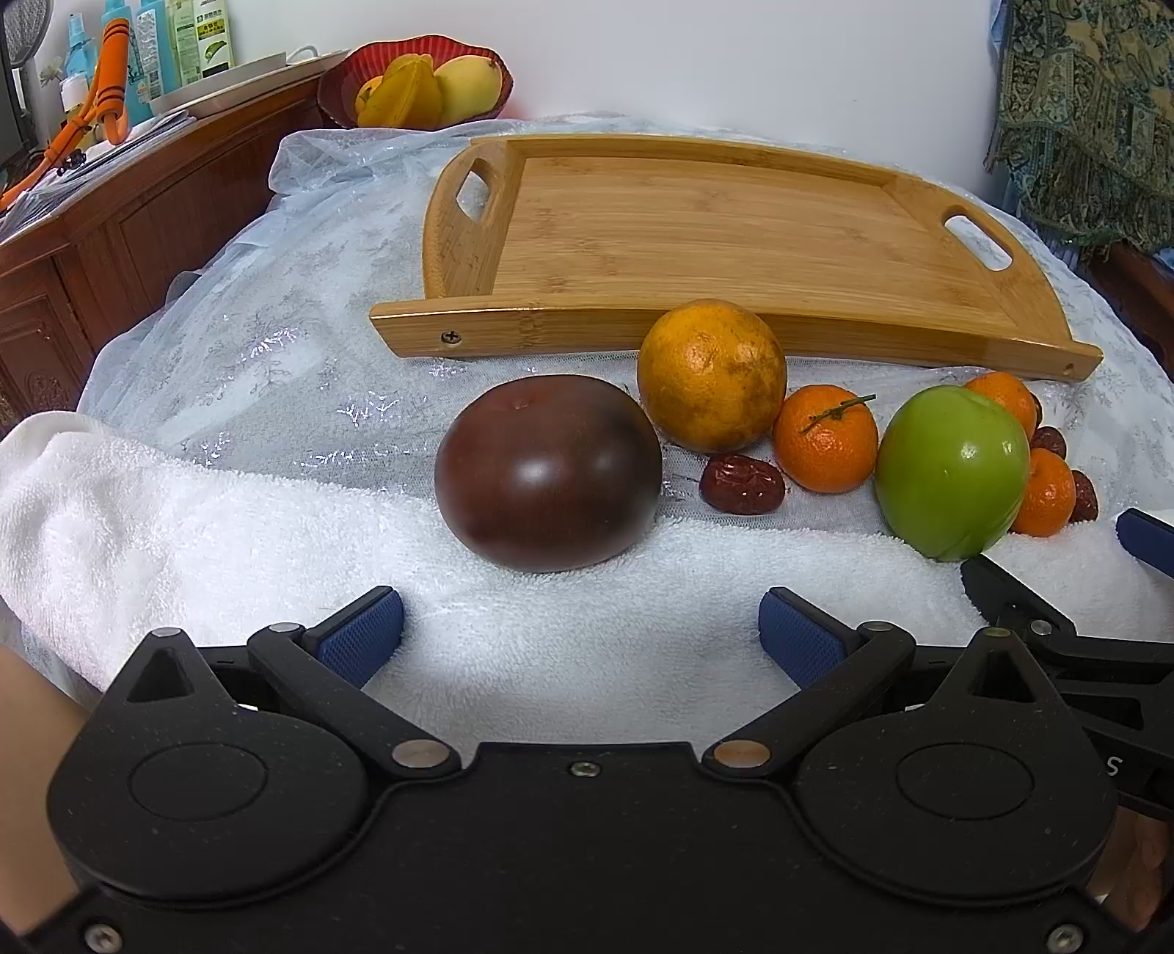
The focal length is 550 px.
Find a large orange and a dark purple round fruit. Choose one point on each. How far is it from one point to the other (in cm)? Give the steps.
Large orange: pixel (711, 369), depth: about 16.9 cm
Dark purple round fruit: pixel (548, 468), depth: about 13.8 cm
Gap in the image plane: about 5.8 cm
Depth gap = 16.9 - 13.8 = 3.1 cm
Straight-line distance = sqrt(gap in the image plane^2 + depth gap^2) = sqrt(5.8^2 + 3.1^2) = 6.6 cm
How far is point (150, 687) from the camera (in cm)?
6.7
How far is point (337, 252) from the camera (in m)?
0.301
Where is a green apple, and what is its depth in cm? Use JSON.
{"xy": [955, 459], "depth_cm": 14.2}
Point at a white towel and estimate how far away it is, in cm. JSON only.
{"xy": [119, 538], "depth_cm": 14.6}
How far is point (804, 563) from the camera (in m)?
0.159
